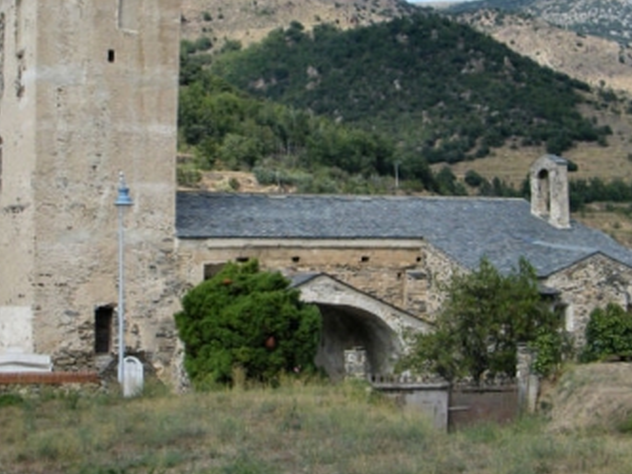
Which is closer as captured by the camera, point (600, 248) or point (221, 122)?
point (600, 248)

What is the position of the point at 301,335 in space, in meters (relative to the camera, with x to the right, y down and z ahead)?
(-0.30, 2.01, 22.49)

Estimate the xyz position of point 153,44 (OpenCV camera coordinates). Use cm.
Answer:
(-388, -458, 2585)

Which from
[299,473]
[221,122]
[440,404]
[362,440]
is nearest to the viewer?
[299,473]

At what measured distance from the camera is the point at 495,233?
30.0 m

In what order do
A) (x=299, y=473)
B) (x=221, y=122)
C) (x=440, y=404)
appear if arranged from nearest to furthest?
1. (x=299, y=473)
2. (x=440, y=404)
3. (x=221, y=122)

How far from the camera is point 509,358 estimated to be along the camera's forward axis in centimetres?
2280

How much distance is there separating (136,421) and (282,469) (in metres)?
4.17

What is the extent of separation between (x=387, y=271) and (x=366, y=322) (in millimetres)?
1469

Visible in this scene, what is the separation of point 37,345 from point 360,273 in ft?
27.6

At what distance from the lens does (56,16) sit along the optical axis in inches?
982

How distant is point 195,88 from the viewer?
238ft

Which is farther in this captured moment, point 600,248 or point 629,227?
point 629,227

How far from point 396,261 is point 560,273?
168 inches

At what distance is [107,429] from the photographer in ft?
48.2

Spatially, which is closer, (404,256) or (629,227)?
(404,256)

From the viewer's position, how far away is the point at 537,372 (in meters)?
22.2

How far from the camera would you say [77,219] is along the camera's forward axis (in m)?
25.1

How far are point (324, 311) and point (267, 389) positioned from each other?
29.5 ft

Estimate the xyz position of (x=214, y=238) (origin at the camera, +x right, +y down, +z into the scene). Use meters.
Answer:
(-2.46, 0.04, 26.44)

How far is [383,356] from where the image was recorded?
2763cm

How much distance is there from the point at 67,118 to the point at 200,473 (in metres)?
15.3

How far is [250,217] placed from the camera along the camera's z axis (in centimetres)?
2767
